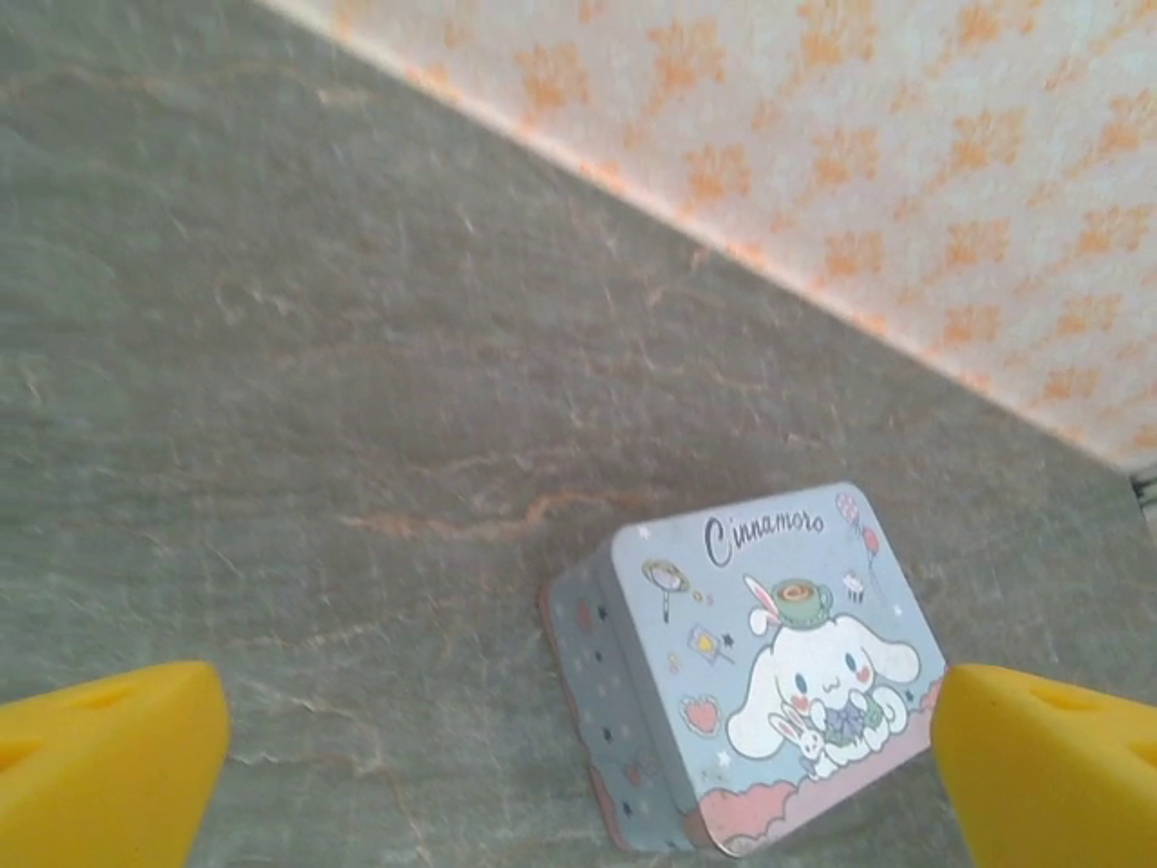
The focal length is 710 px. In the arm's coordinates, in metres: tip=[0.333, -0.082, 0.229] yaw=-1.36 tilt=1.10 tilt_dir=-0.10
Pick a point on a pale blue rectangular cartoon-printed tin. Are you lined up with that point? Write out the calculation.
Pale blue rectangular cartoon-printed tin: pixel (752, 660)
Going straight down, the gripper lands at: (279, 812)
Offset right in the picture ≈ 0.165 m
Offset up in the picture ≈ 0.058 m
Picture right, in the arm's axes = (cos(yaw), sin(yaw)) = (cos(-1.36), sin(-1.36)) = (0.209, -0.978)
Picture up, in the arm's axes = (-sin(yaw), cos(yaw)) = (0.978, 0.209)
Move = offset right * picture right + offset up * picture up = 0.165 * (0.209, -0.978) + 0.058 * (0.978, 0.209) = (0.091, -0.149) m
Target = tip + move = (0.333, -0.082) + (0.091, -0.149) = (0.424, -0.231) m
Distance to move = sqrt(0.091^2 + (-0.149)^2) = 0.175 m
Lined up (within 0.02 m)? 0.175 >= 0.02, so no
